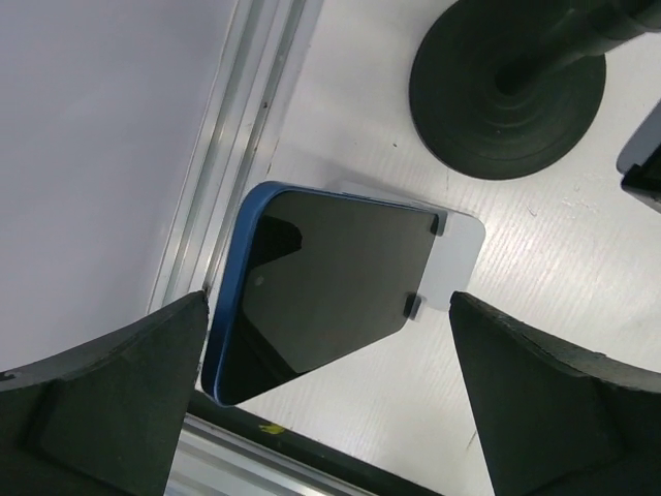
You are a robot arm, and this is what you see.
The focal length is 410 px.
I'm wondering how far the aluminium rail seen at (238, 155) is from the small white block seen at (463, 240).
17.1 centimeters.

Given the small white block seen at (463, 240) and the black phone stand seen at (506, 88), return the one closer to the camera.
The black phone stand.

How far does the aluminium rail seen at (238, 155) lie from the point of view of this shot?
29.8 centimeters.

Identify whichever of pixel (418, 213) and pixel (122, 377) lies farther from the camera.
Pixel (418, 213).

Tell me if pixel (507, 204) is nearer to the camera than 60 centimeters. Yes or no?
Yes.

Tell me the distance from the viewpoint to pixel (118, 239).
28.6 centimeters.

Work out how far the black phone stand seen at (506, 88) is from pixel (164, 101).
21.5 centimeters.

